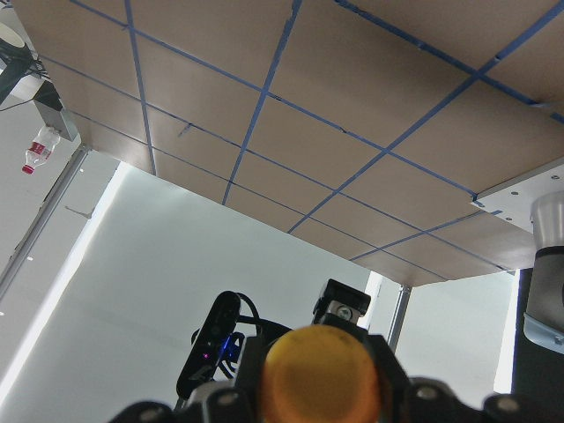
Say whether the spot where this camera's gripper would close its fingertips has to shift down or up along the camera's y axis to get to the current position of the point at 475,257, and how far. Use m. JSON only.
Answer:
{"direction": "down", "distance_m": 0.057}

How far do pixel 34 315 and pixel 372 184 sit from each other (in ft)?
7.00

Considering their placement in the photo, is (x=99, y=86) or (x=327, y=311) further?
(x=99, y=86)

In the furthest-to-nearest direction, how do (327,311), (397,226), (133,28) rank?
(397,226)
(133,28)
(327,311)

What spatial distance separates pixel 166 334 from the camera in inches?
89.64

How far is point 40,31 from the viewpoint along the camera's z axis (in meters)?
0.78

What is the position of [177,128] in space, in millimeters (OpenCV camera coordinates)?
(-247, -194, 953)

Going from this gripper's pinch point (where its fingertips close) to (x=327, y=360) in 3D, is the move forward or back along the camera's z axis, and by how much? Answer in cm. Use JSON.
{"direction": "back", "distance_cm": 2.6}

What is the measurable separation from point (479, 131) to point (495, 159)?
0.246 ft

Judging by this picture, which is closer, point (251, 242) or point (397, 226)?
point (397, 226)

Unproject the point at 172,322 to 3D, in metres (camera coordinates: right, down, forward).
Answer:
(-0.624, 0.623, 2.292)

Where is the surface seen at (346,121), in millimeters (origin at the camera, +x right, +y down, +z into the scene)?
(107, -154, 696)

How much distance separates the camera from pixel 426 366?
98.60 inches

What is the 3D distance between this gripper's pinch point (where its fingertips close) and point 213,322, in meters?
0.18

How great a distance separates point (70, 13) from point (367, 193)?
2.173ft

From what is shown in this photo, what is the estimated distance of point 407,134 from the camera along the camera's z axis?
0.67 metres

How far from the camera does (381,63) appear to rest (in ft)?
1.80

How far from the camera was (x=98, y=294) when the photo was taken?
227.5 cm

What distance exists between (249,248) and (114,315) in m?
0.83

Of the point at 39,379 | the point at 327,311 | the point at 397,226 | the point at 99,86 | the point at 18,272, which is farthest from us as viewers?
the point at 39,379

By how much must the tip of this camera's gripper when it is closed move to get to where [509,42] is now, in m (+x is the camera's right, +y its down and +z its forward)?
(0.239, -0.245, 0.292)

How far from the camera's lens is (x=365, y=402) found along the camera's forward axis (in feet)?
0.41

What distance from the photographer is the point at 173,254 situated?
236.7 cm

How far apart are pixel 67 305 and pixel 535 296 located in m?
2.30

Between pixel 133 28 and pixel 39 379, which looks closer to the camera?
pixel 133 28

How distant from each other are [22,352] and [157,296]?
0.74 m

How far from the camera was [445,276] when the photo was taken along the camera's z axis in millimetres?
1219
